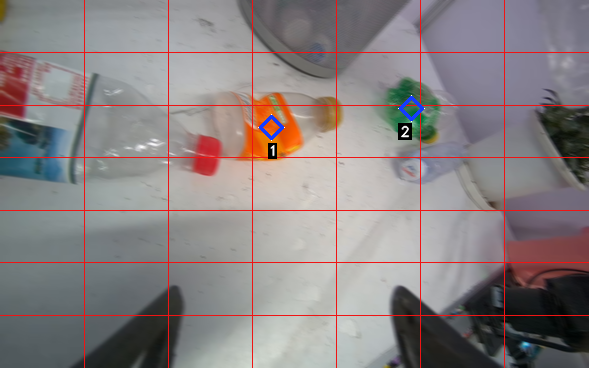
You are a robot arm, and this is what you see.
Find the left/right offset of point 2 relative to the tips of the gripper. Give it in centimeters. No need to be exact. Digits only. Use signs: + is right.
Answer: 22
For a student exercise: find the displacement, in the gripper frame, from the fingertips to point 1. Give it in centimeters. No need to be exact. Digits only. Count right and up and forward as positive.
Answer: (-2, 4, 16)
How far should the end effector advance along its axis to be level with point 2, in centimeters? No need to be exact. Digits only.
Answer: 31
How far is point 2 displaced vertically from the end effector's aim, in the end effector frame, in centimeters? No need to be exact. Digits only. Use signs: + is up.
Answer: 3
